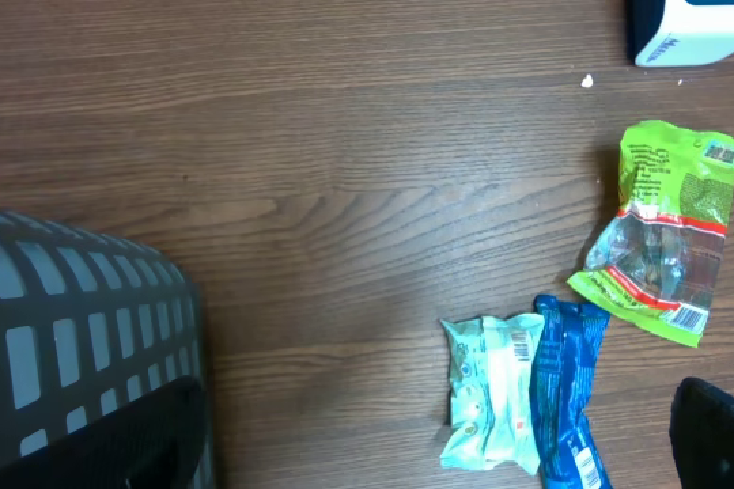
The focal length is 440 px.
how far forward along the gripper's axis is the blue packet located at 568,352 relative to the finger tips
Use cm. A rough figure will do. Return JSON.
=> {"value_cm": 21}
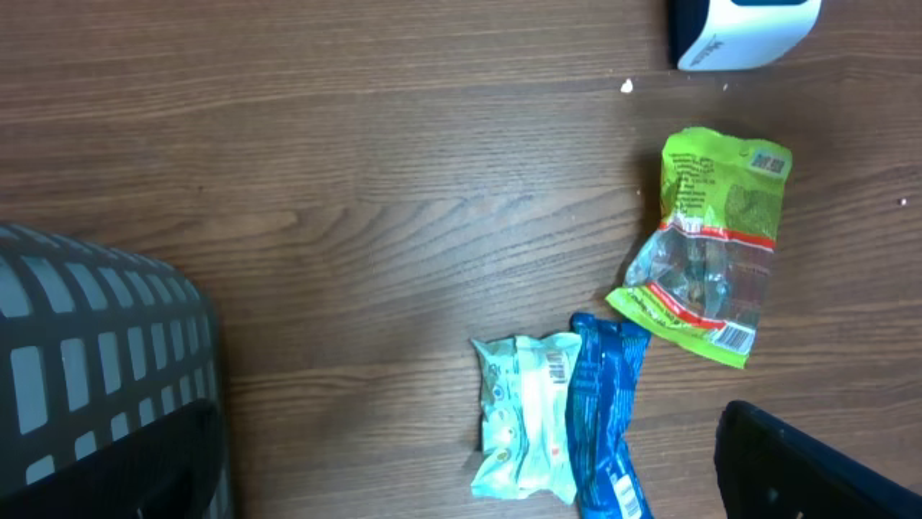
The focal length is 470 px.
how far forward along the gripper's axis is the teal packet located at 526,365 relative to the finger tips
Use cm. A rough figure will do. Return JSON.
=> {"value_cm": 21}
